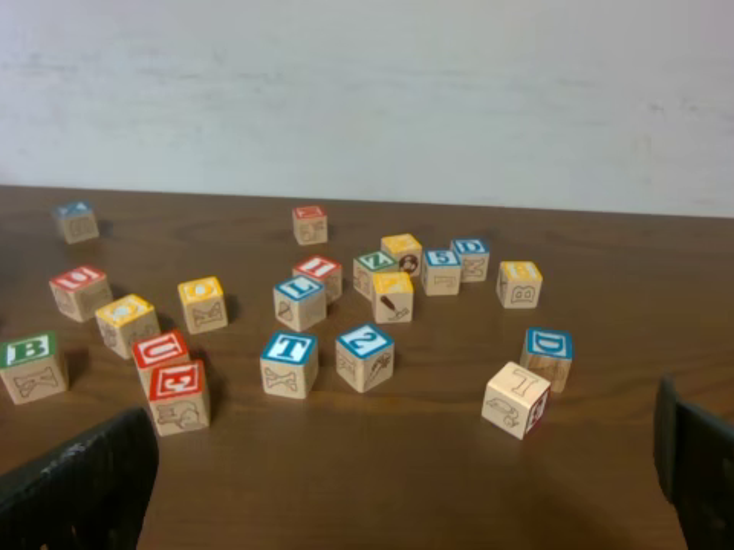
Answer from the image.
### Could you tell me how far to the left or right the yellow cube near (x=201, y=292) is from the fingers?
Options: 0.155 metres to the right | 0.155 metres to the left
0.155 metres to the left

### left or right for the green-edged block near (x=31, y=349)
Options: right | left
left

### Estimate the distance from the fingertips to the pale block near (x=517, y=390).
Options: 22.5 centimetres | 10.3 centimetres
22.5 centimetres

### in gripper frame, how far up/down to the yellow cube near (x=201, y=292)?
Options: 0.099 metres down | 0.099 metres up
0.099 metres down

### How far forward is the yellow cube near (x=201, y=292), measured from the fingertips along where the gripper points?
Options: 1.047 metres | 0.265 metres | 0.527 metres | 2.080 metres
0.265 metres

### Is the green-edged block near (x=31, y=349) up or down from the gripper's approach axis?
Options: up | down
down

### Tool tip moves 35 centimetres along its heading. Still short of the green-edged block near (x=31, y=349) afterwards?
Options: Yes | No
No

